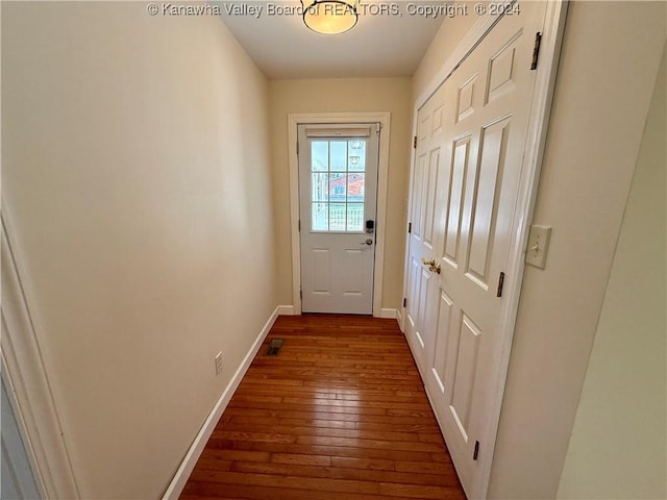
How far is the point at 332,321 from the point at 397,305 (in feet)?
2.36

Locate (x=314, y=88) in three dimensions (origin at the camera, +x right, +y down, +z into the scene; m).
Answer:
(-0.18, -1.51, 2.42)

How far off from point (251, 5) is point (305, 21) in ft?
1.31

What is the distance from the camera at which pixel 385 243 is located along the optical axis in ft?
8.81

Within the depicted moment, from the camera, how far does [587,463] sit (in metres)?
0.62

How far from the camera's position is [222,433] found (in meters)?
1.49

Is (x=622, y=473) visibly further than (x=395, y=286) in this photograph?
No

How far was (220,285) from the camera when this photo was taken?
159 cm

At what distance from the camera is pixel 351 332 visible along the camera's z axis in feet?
8.43

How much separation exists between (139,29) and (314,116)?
1668mm

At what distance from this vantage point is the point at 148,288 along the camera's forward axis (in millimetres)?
995

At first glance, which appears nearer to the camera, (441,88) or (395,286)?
(441,88)

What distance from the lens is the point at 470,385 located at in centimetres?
117

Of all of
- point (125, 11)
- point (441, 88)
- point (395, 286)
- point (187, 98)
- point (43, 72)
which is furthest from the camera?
point (395, 286)

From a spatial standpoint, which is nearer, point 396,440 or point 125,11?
point 125,11

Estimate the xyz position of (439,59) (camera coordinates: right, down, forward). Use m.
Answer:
(0.67, -1.20, 1.64)

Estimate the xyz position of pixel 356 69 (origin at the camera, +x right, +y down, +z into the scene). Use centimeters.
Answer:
(20, -154, 221)

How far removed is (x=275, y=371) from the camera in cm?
201

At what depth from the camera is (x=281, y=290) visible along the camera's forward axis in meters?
2.90

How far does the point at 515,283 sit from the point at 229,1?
77.2 inches

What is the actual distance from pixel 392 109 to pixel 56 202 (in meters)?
2.45

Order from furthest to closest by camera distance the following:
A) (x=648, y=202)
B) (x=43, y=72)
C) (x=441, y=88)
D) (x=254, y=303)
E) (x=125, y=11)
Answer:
1. (x=254, y=303)
2. (x=441, y=88)
3. (x=125, y=11)
4. (x=43, y=72)
5. (x=648, y=202)

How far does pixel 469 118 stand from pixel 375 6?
90 cm
